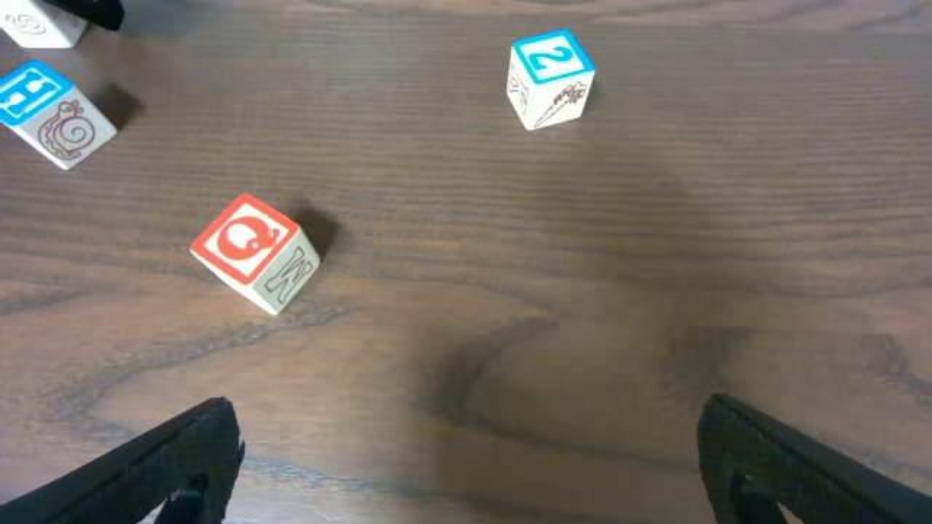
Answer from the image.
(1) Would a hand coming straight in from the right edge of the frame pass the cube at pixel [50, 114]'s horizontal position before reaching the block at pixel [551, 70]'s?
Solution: No.
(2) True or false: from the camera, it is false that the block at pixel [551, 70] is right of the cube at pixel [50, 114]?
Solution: False.
